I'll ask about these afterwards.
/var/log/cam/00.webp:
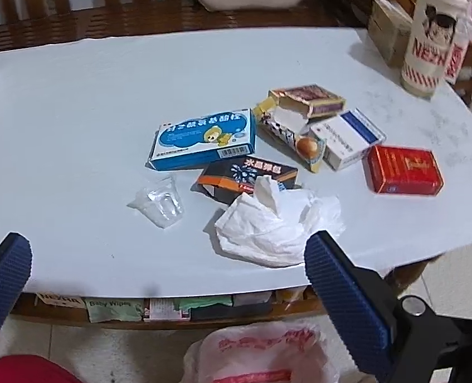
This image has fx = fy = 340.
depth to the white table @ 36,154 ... 37.2 cm
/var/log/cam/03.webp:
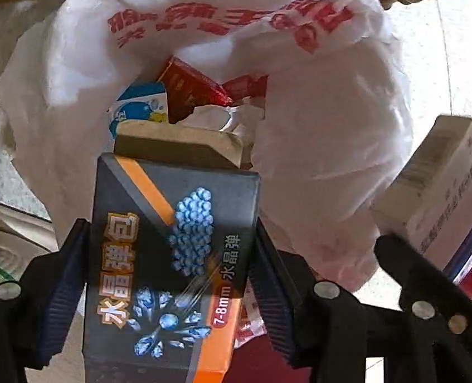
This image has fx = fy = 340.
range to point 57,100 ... 14.6 cm
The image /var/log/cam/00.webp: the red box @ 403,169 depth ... 36.3 cm
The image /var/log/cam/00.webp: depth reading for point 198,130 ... 36.6 cm
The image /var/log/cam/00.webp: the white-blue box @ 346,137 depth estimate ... 39.2 cm
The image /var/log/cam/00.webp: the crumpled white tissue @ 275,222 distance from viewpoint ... 29.9 cm
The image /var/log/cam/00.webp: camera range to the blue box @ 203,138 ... 35.6 cm
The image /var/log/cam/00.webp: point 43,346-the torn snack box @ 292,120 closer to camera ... the torn snack box @ 292,120
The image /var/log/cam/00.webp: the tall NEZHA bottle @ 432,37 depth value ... 40.2 cm
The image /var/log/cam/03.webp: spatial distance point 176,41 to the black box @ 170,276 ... 22.8 cm
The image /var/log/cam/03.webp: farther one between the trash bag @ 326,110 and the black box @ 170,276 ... the trash bag
